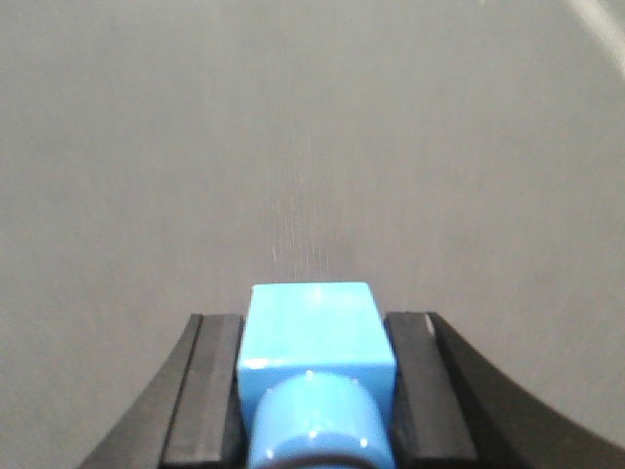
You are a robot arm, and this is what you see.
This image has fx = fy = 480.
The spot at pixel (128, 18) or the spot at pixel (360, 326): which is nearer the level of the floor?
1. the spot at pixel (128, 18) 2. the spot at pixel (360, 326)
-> 1
